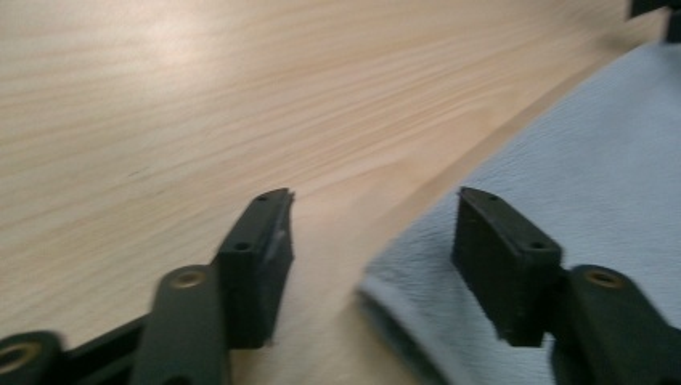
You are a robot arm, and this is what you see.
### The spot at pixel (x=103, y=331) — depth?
Depth: 9.2 cm.

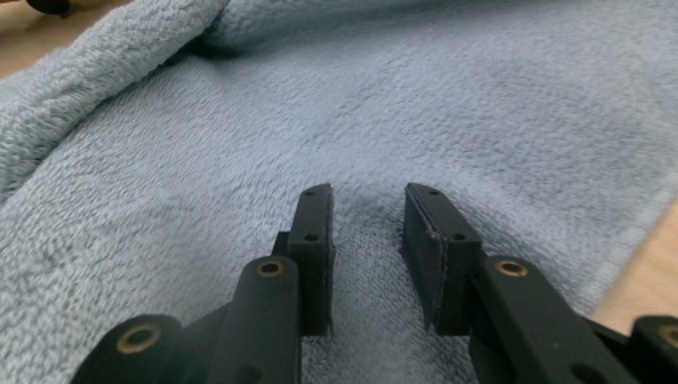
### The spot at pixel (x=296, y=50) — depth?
Depth: 19.1 cm.

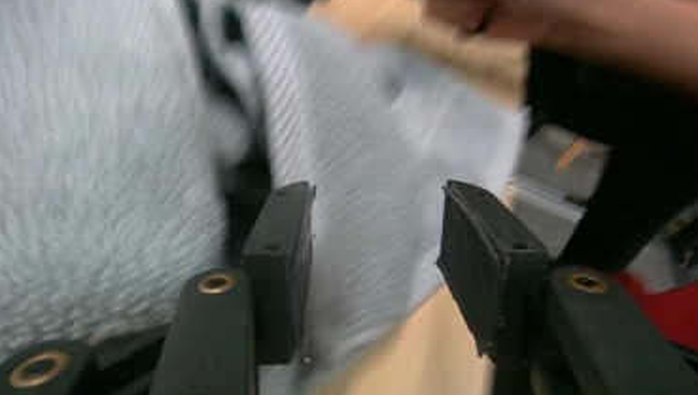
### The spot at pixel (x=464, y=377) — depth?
Depth: 16.8 cm.

